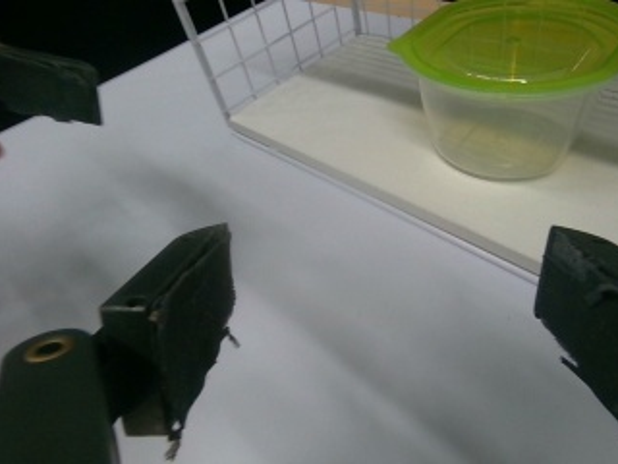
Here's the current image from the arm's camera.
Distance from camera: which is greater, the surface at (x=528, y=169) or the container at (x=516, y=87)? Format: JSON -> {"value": "surface at (x=528, y=169)"}
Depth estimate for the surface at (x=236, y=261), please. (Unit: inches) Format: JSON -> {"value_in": 9.3}
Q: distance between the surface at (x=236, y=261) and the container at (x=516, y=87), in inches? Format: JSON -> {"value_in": 6.4}
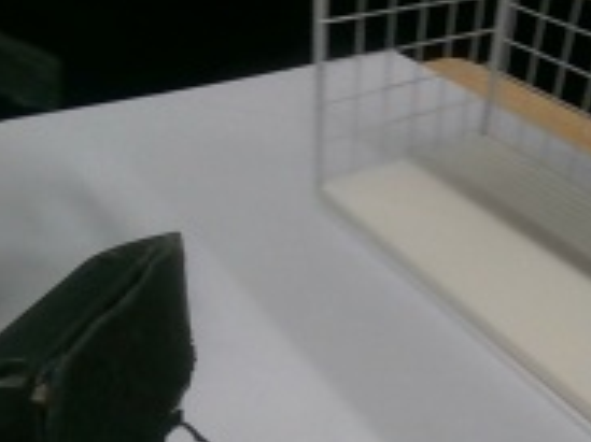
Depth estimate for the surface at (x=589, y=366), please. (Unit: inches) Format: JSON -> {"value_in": 12.8}
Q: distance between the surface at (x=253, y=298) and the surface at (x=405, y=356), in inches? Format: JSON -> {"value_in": 3.6}
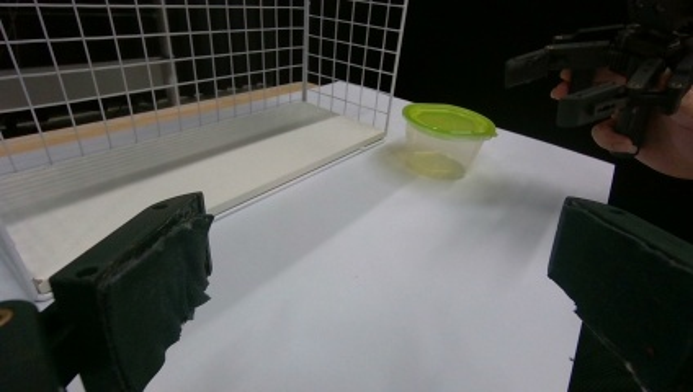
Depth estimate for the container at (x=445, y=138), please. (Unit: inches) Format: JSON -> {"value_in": 14.9}
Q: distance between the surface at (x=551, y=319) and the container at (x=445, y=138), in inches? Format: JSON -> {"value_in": 7.9}
